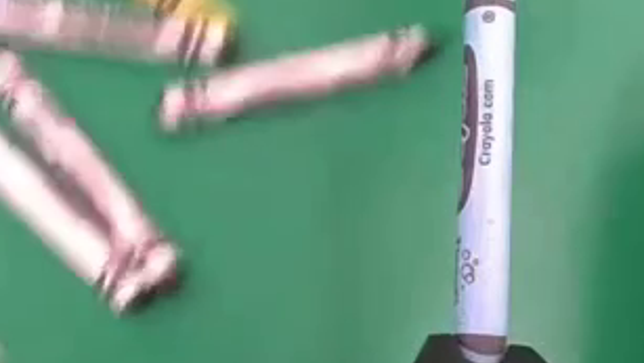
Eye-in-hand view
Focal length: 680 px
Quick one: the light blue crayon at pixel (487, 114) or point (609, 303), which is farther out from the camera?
point (609, 303)
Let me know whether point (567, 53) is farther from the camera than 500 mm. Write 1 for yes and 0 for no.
0
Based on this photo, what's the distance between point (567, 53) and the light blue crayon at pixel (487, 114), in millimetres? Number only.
136
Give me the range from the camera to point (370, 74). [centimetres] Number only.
22
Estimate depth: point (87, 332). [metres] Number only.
0.19
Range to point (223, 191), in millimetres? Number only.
203
